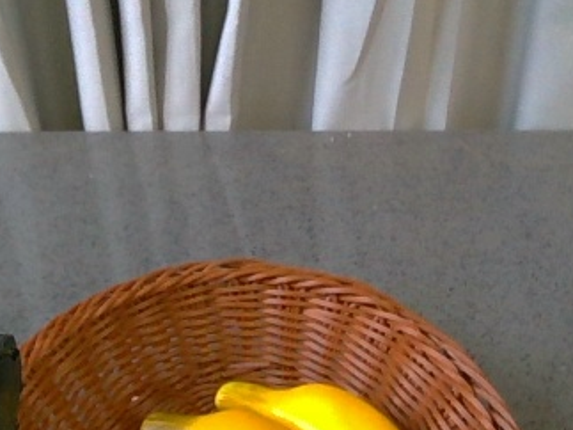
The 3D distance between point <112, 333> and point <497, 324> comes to 23.8 cm.
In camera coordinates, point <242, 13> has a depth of 58.8 cm.
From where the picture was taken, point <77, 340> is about 35.0 cm away.
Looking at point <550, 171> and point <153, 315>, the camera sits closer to point <153, 315>.
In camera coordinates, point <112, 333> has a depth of 36.4 cm.
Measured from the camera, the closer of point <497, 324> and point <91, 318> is point <91, 318>.
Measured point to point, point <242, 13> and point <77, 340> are 33.9 cm apart.
